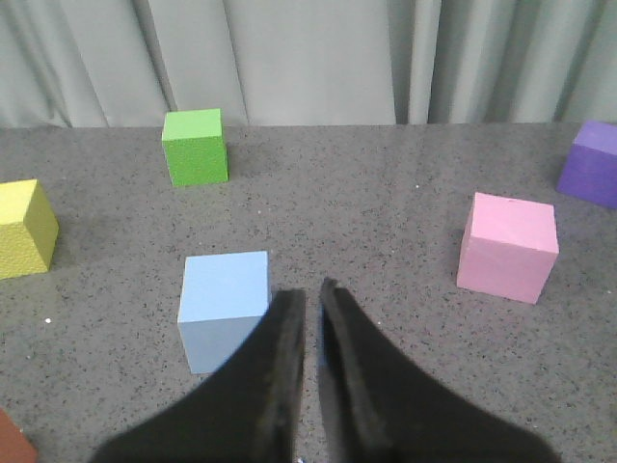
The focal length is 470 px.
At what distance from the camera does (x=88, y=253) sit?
1.465ft

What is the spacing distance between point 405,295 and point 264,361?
0.332 meters

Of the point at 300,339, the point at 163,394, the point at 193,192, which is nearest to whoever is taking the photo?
the point at 300,339

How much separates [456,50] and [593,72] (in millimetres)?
187

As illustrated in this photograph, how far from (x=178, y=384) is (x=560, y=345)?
0.284 m

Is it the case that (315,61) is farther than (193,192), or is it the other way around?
(315,61)

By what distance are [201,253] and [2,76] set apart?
37.3 cm

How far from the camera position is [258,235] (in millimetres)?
461

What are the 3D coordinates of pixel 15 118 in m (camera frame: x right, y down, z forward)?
(-0.384, -0.120, 0.625)

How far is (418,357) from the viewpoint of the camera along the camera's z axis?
0.352m

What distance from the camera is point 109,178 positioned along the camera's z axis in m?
0.542

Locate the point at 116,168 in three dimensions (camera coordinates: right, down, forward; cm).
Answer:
(-22.7, -4.9, 55.7)

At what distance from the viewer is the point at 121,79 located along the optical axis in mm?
587

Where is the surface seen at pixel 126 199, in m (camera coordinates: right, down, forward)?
(-0.196, -0.012, 0.511)

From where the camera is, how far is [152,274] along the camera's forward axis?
424mm

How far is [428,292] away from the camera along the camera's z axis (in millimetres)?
400

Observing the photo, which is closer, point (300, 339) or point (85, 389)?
point (300, 339)

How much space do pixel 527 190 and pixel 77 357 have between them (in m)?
0.454

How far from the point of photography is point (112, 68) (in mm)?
577

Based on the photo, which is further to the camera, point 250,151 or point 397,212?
point 250,151

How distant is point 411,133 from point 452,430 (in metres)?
0.573

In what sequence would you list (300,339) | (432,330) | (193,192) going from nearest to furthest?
1. (300,339)
2. (432,330)
3. (193,192)

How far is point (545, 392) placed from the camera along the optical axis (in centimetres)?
33.0
